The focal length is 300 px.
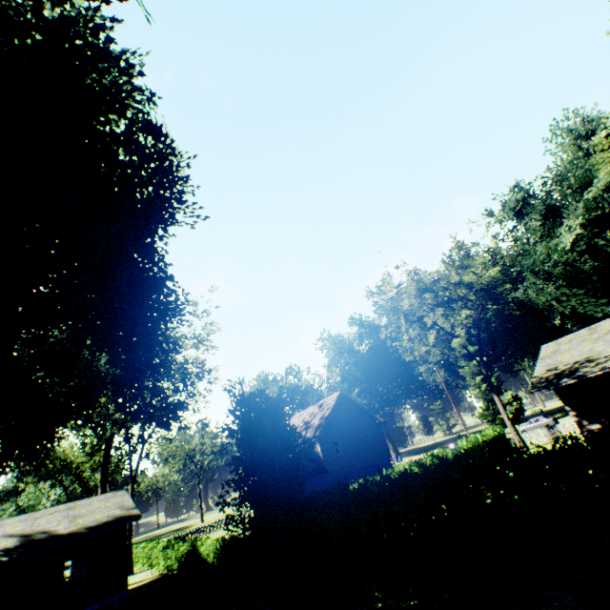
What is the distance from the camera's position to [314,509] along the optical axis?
1268 centimetres

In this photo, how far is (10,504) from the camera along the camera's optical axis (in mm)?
63344

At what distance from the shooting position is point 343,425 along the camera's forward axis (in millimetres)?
36719

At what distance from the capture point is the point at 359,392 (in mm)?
72562

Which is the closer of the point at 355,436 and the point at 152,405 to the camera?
the point at 152,405

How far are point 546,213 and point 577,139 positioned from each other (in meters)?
10.9

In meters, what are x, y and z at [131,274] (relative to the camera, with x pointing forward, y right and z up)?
(12.21, -6.96, 1.24)

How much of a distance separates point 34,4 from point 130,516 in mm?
24462

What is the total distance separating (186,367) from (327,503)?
102 ft

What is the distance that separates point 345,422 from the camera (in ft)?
122

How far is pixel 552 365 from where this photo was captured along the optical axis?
15.2 metres

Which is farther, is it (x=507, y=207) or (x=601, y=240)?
(x=507, y=207)

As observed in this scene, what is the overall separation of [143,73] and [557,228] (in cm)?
5636

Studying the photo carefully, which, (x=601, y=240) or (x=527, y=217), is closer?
(x=601, y=240)

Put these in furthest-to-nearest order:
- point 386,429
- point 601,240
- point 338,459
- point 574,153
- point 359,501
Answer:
point 386,429, point 574,153, point 601,240, point 338,459, point 359,501

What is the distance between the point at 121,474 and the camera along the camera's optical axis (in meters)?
55.2

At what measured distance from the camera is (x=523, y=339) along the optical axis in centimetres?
7150

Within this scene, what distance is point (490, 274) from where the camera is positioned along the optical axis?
27094 mm

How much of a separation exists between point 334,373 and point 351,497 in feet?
204

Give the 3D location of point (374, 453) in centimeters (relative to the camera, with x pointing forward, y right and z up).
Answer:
(3709, 840, -1803)

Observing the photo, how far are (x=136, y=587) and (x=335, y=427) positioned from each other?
2198 centimetres

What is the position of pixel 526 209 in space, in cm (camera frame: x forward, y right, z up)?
(5197, 3776, 1632)

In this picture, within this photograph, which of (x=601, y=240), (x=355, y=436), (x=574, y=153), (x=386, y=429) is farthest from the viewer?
(x=386, y=429)
